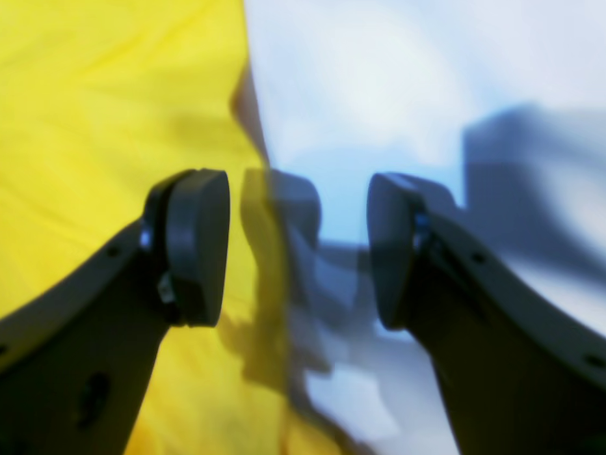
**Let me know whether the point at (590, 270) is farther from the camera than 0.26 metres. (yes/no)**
No

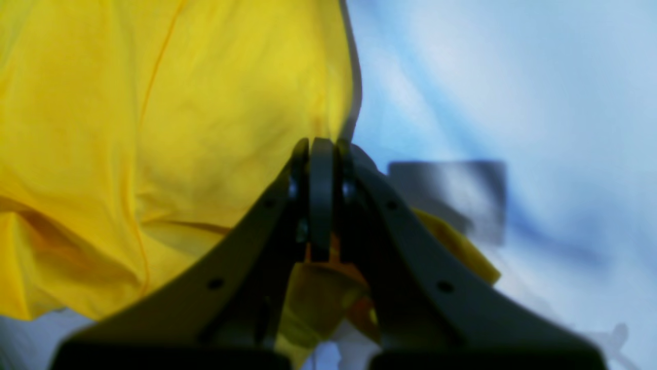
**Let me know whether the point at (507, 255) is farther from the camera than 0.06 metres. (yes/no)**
Yes

